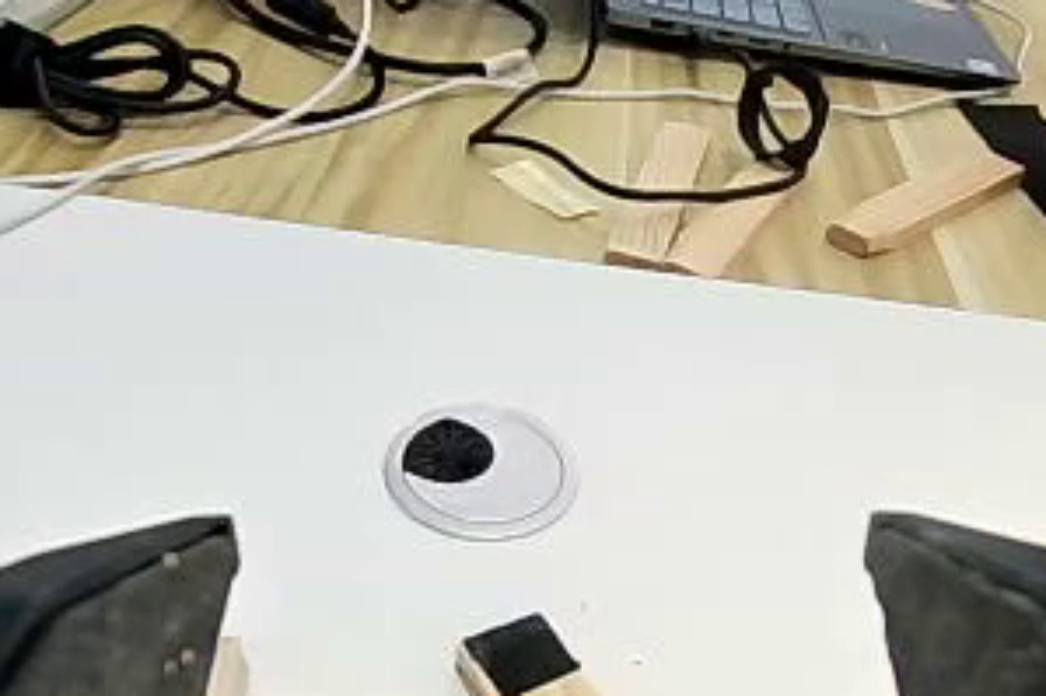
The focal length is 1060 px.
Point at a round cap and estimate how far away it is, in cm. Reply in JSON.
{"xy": [477, 470], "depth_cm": 30.8}
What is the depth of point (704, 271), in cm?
41.0
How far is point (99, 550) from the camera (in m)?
0.086
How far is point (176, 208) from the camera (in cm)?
39.5
